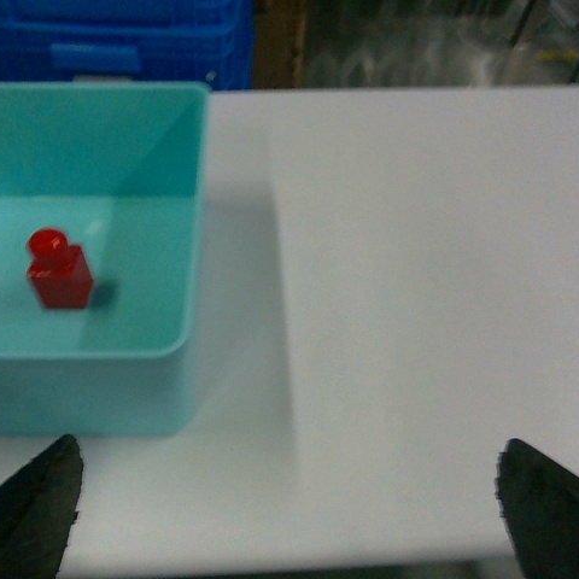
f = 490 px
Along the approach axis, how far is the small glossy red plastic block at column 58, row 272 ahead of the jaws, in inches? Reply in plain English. The remaining forward travel before the fingers are even with the small glossy red plastic block at column 58, row 272 is 7.9 in.
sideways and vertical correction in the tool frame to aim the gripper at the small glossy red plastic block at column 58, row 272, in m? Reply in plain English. Aligning the claw with the small glossy red plastic block at column 58, row 272 in the gripper frame takes 0.130 m to the left and 0.070 m down.
